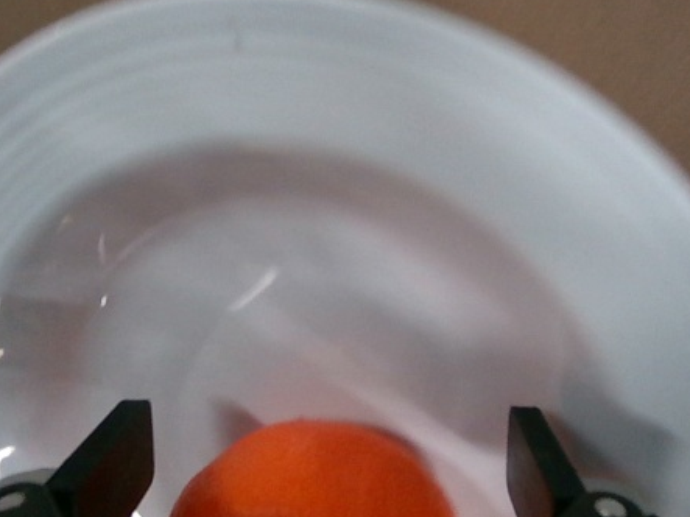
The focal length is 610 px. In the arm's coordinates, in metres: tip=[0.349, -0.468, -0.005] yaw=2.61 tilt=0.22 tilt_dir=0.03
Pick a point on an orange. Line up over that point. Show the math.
Orange: pixel (310, 506)
Spot straight below the gripper: (331, 438)
Error right in the picture ≈ 0.006 m (as if seen from straight overhead; perspective puts the point's pixel left of the landing spot)
Error up in the picture ≈ 0.010 m (as if seen from straight overhead; perspective puts the point's pixel below the landing spot)
Picture right, in the arm's axes = (cos(yaw), sin(yaw)) = (cos(2.61), sin(2.61)) = (-0.862, 0.507)
Picture up, in the arm's axes = (-sin(yaw), cos(yaw)) = (-0.507, -0.862)
Move = error right × picture right + error up × picture up = 0.006 × (-0.862, 0.507) + 0.010 × (-0.507, -0.862) = (-0.010, -0.006) m
Target = tip + move = (0.349, -0.468) + (-0.010, -0.006) = (0.339, -0.474) m
Distance to move = √((-0.010)² + (-0.006)²) = 0.012 m
Already lined up (within 0.02 m)? 0.012 < 0.02, so yes
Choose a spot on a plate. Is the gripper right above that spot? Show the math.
Plate: pixel (334, 47)
Spot straight below the gripper: (331, 438)
Error right in the picture ≈ 0.010 m
Error up in the picture ≈ 0.101 m
Picture right, in the arm's axes = (cos(yaw), sin(yaw)) = (cos(2.61), sin(2.61)) = (-0.862, 0.507)
Picture up, in the arm's axes = (-sin(yaw), cos(yaw)) = (-0.507, -0.862)
Move = error right × picture right + error up × picture up = 0.010 × (-0.862, 0.507) + 0.101 × (-0.507, -0.862) = (-0.060, -0.082) m
Target = tip + move = (0.349, -0.468) + (-0.060, -0.082) = (0.289, -0.550) m
Distance to move = √((-0.060)² + (-0.082)²) = 0.102 m
Lined up (within 0.02 m)? 0.102 ≥ 0.02, so no
